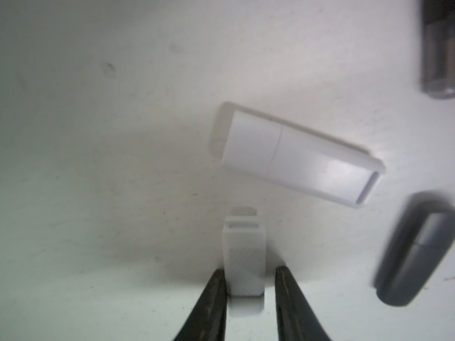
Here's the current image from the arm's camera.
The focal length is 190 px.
### how big is the black slider drive lengthwise
Use cm.
roughly 5.2cm

